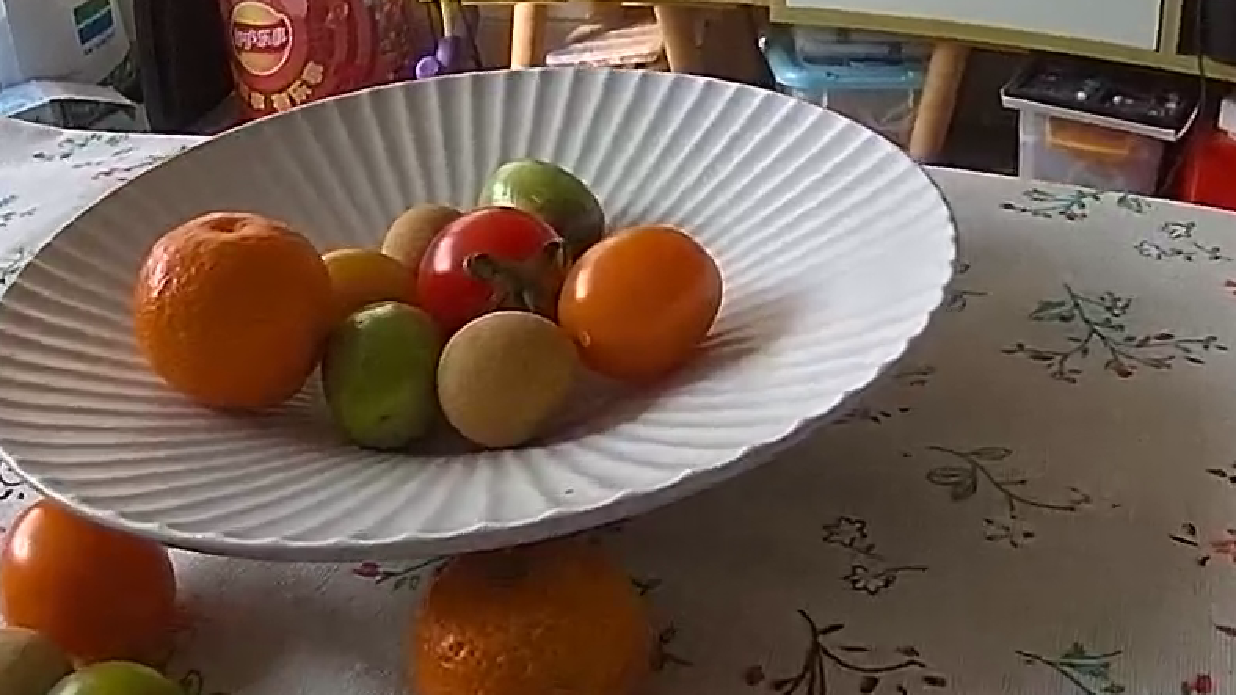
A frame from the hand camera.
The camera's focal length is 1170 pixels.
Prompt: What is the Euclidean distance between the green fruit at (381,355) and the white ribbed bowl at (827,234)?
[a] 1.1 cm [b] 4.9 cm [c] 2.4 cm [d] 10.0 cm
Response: d

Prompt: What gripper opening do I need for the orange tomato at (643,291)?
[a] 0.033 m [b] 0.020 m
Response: a

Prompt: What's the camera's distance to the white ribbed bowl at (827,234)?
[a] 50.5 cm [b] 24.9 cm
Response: b

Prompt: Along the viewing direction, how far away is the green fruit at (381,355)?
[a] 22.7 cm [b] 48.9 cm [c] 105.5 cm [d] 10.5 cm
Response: a

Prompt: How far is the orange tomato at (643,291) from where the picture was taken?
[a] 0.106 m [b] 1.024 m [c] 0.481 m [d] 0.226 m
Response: d

